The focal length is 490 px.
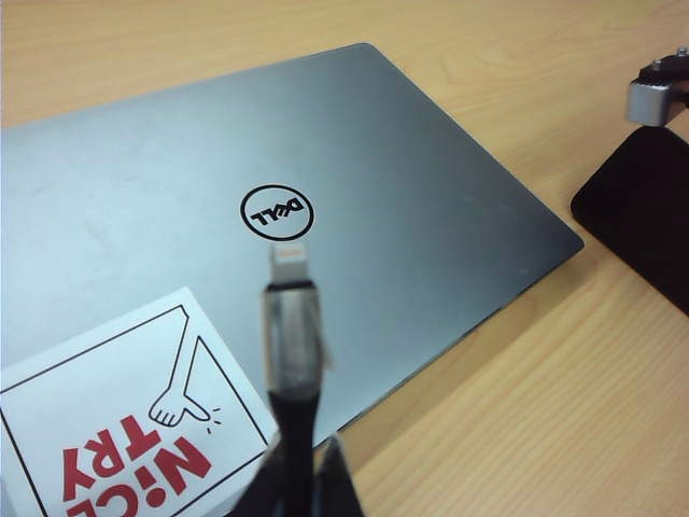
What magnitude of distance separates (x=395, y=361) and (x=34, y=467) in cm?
15.0

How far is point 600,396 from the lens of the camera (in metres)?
0.271

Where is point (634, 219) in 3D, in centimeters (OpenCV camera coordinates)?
(18.6, -2.7, 32.5)

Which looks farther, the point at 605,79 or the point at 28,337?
the point at 605,79

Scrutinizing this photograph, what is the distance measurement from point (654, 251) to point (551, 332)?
3.88 inches

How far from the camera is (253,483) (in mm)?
84

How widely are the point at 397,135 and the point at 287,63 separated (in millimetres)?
96

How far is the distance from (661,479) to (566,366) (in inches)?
2.74

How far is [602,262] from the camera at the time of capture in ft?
1.097

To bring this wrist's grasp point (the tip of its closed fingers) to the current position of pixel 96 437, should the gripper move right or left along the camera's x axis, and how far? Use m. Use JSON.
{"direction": "left", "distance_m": 0.089}

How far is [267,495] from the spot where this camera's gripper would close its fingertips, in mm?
15

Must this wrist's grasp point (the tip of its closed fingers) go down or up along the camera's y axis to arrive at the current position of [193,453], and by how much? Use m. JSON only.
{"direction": "down", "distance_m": 0.038}

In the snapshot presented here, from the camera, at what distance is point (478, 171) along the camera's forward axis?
33.0 centimetres

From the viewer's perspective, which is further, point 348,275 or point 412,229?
point 412,229

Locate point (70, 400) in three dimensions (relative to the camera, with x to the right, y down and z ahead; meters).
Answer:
(-0.111, 0.055, 0.192)

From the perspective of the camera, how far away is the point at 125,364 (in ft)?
0.672

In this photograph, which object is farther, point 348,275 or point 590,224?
point 590,224

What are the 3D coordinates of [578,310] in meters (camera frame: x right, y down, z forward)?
(0.139, 0.032, 0.304)

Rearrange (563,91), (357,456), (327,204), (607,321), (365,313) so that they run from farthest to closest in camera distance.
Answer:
(563,91), (607,321), (327,204), (365,313), (357,456)

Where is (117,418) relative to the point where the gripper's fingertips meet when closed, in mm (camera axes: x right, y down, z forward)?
(-83, 24, 97)

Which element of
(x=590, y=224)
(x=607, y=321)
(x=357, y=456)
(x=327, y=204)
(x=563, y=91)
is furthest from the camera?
(x=563, y=91)

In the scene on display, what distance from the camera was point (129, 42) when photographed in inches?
13.99

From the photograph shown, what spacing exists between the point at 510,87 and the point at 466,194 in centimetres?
17.9

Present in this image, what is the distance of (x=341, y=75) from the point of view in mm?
356

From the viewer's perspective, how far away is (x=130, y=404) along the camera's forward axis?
0.196 meters

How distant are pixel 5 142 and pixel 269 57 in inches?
7.82

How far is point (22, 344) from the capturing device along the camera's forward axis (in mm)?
200
